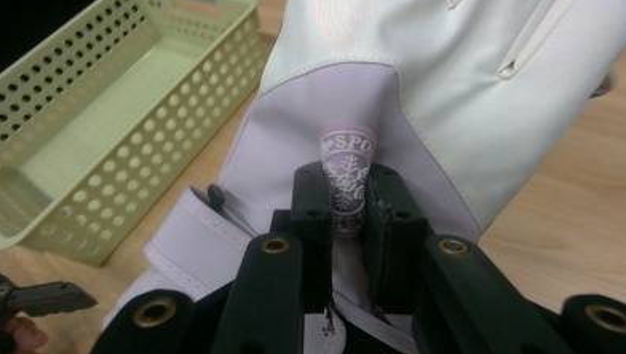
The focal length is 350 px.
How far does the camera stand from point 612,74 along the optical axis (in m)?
0.307

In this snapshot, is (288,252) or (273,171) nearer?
(288,252)

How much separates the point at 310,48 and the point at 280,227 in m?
0.053

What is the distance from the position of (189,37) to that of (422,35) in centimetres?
41.5

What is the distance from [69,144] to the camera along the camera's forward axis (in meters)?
0.392

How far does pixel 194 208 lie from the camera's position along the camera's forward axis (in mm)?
119

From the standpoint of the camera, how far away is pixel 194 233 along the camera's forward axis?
0.378 ft

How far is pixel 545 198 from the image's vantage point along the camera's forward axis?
25.9 centimetres

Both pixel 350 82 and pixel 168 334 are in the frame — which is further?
pixel 350 82

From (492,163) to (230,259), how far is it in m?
0.088

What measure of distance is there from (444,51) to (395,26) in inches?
0.65

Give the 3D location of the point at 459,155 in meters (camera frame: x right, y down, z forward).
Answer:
(0.045, -0.007, 0.107)

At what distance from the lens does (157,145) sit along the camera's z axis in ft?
0.974

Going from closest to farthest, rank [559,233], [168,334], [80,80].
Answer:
[168,334] < [559,233] < [80,80]

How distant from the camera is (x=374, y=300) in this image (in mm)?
84

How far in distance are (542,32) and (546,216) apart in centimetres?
19.9

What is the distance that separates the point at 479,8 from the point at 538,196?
21.4 cm

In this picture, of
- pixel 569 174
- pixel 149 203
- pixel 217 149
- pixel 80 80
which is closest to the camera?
pixel 569 174

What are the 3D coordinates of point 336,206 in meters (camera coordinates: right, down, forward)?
(0.006, 0.008, 0.094)

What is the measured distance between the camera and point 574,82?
0.321ft

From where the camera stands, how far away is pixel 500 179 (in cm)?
11.1

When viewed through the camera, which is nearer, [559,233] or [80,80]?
[559,233]

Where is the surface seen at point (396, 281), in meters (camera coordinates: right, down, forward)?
(0.019, 0.024, 0.079)
